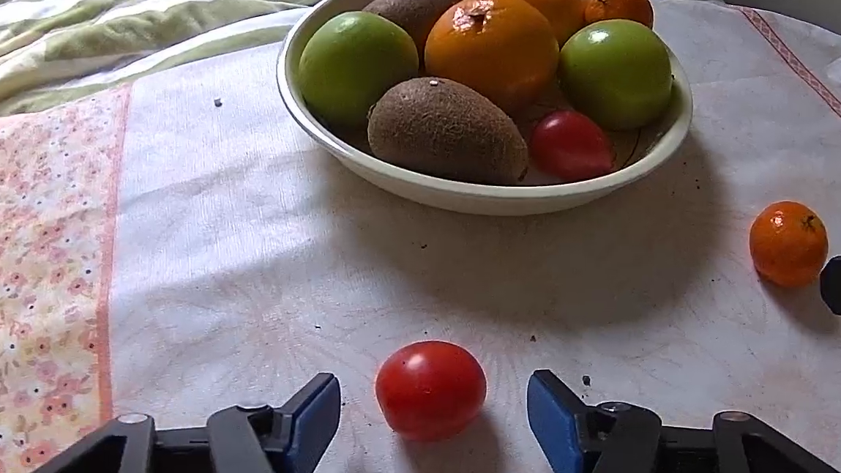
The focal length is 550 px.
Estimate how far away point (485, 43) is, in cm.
21.5
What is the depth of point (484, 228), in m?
0.22
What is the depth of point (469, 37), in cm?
21.6
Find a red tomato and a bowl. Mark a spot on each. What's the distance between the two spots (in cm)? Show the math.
Red tomato: pixel (432, 388), depth: about 13.7 cm
Bowl: pixel (656, 140), depth: about 22.2 cm
Difference across the image: about 12.9 cm
Depth difference = 22.2 - 13.7 = 8.5 cm
Total distance = sqrt(difference across the image^2 + depth difference^2) = sqrt(12.9^2 + 8.5^2) = 15.4 cm
